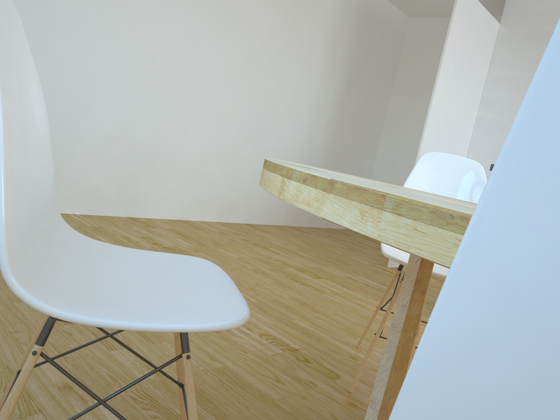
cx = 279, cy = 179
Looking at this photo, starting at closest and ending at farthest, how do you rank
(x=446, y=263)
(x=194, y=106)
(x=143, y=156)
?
(x=446, y=263) → (x=143, y=156) → (x=194, y=106)

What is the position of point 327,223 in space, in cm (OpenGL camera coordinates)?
(55, -52, -561)

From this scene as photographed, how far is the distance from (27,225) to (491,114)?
4527mm

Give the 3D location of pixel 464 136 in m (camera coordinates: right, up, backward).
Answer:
(1.73, 0.41, -4.56)

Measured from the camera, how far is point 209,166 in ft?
13.7

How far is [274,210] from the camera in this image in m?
4.90

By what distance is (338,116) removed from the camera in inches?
210

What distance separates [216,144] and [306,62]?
1322 millimetres

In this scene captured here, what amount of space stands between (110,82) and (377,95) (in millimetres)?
3395

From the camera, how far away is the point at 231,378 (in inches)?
61.6

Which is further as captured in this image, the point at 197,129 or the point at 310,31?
the point at 310,31

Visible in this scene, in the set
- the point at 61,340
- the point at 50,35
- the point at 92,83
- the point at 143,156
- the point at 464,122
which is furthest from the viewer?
the point at 464,122

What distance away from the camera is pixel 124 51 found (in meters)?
3.41

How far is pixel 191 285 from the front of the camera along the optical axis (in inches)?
37.3

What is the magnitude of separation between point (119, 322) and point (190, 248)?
2.55 m

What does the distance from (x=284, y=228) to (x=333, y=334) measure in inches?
107

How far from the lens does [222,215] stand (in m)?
4.40

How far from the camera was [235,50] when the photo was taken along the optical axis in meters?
4.12

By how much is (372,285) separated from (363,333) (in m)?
1.26

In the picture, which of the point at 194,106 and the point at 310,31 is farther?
the point at 310,31

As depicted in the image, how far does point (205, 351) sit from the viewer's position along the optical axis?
5.64 feet

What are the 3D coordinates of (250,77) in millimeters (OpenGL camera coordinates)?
(-260, 902, -4301)

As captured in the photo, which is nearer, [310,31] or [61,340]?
[61,340]
